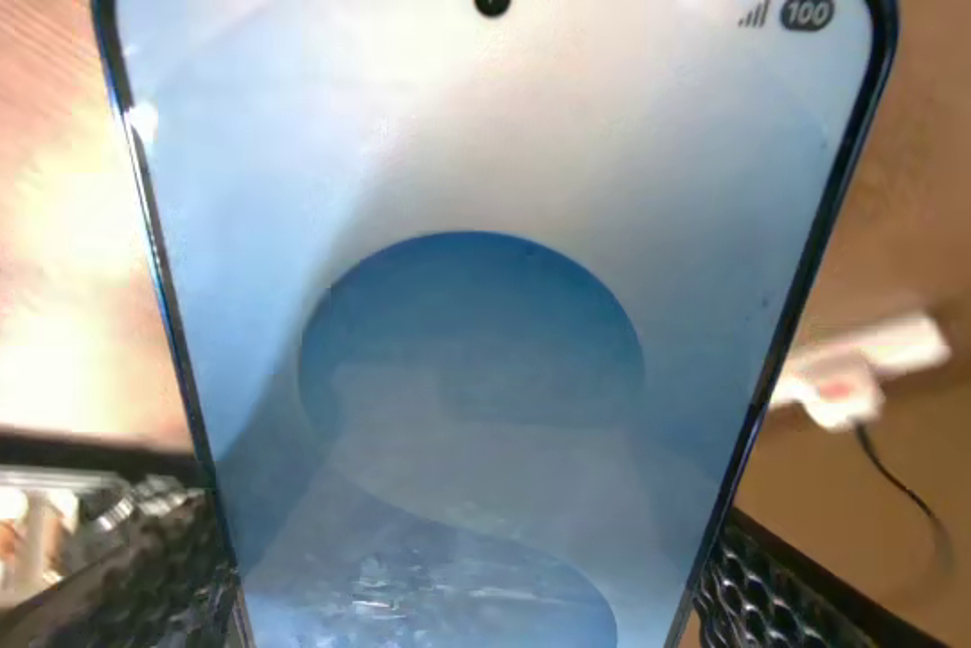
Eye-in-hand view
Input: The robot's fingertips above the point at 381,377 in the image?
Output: Nope
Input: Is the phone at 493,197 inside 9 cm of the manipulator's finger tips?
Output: Yep
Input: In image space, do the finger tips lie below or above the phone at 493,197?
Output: Below
